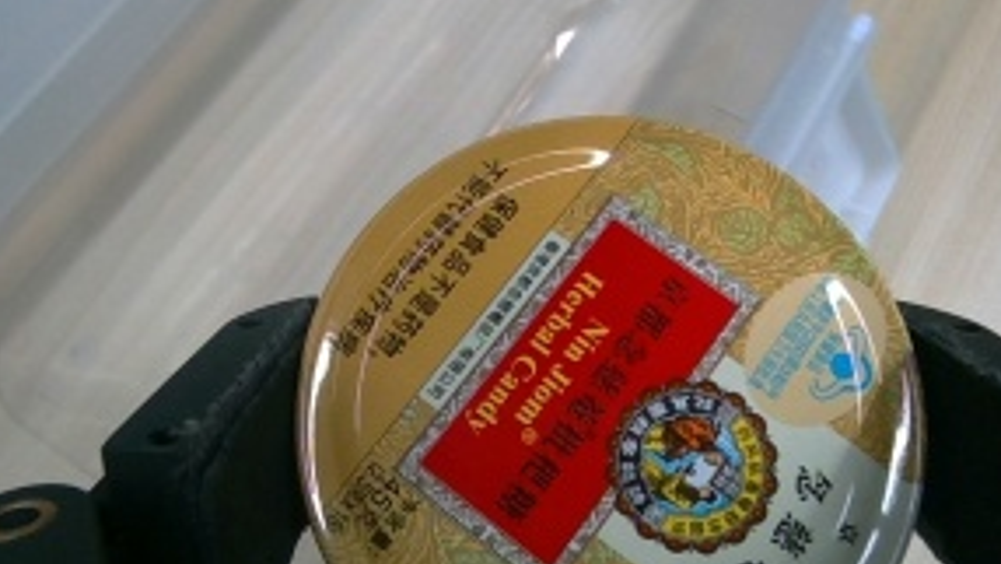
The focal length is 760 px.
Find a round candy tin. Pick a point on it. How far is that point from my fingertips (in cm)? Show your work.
Where the fingertips would meet: at (593, 348), depth ≈ 11.4 cm
Round candy tin: at (614, 418), depth ≈ 7.8 cm
Ahead = object depth - fingertip depth = 7.8 - 11.4 = -3.6 cm
Right of the fingertips ≈ -0.1 cm
Down from the fingertips ≈ 0.5 cm
Distance = sqrt(ahead^2 + right^2 + down^2) = sqrt((-3.6)^2 + (-0.1)^2 + 0.5^2) = 3.6 cm
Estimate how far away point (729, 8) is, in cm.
28.3
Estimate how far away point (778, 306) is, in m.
0.08
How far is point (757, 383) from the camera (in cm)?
7.9
